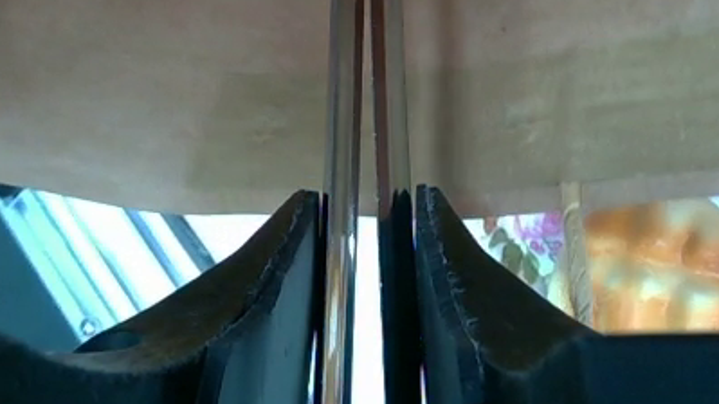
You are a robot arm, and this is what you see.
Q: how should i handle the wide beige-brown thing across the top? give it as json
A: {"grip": "gentle", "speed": "slow", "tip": "hold it by an edge and avoid scraping the surface"}
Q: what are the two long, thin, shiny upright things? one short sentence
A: they look like a pair of narrow, reflective strips.
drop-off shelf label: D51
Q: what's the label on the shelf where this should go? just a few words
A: shelf label D51
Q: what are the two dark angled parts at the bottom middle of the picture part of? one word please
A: gripper
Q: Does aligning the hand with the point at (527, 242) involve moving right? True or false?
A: true
